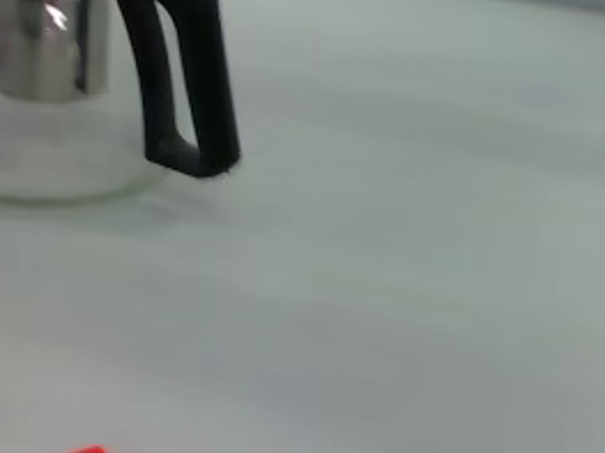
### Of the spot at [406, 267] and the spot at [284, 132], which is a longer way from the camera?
Of the pair the spot at [406, 267] and the spot at [284, 132], the one farther out is the spot at [284, 132].

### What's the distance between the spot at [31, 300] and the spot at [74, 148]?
From the spot at [31, 300] to the spot at [74, 148] it is 10.2 cm.

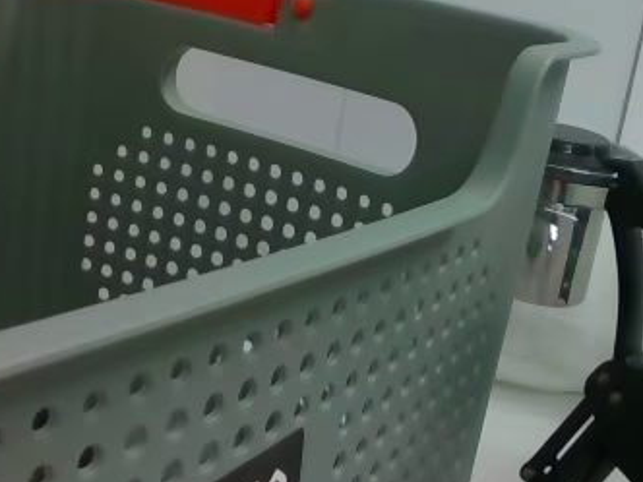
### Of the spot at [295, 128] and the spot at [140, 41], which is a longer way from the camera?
Of the pair the spot at [295, 128] and the spot at [140, 41], the one farther out is the spot at [295, 128].

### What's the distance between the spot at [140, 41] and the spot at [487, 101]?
From the spot at [140, 41] to the spot at [487, 101] it is 14.9 cm.

